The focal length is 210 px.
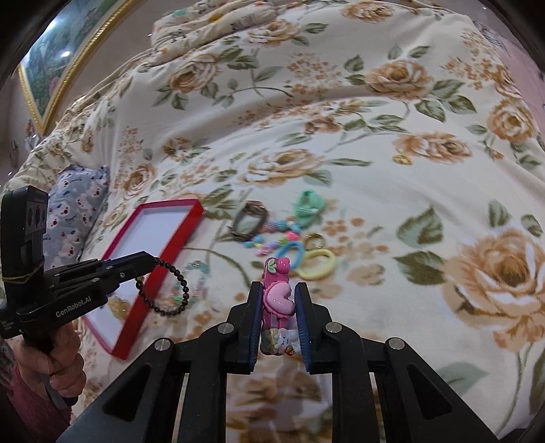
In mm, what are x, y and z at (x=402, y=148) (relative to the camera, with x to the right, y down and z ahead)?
(210, -143, 284)

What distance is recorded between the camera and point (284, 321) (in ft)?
0.345

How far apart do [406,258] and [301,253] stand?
0.107 m

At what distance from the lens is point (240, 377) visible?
14.4cm

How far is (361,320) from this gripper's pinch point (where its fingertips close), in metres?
0.078

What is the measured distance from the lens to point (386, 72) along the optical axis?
36.3 centimetres

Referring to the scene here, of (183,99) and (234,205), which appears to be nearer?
(234,205)

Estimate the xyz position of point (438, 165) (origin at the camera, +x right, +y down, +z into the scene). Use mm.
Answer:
(240, -101, 231)

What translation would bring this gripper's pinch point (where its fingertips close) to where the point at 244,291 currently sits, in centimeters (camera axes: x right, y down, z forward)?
(-3.5, 2.5, 8.7)

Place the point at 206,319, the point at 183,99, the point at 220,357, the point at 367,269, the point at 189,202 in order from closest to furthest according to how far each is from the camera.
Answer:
the point at 220,357 → the point at 367,269 → the point at 206,319 → the point at 189,202 → the point at 183,99

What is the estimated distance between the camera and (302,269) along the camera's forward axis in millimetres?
208

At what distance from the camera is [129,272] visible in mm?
150

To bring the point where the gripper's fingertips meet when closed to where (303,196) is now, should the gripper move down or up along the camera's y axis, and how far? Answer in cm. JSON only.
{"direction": "up", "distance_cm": 8.5}

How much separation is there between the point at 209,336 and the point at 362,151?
13.51 inches

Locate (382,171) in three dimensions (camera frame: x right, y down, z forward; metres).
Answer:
(0.150, -0.088, 0.263)

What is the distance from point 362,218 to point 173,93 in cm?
63.5

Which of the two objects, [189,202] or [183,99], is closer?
[189,202]

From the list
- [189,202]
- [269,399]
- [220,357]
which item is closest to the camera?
[220,357]

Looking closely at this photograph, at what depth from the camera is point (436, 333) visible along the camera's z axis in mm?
113

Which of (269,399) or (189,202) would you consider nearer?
(269,399)

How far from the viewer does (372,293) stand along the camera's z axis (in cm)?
16.3

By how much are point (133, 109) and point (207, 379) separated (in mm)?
790

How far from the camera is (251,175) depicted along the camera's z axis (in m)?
0.374

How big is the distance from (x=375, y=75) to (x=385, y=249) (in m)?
0.487

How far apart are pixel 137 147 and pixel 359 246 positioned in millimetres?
737

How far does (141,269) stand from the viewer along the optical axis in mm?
164

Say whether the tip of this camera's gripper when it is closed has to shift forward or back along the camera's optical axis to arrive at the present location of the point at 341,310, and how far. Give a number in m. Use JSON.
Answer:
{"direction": "forward", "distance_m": 0.034}
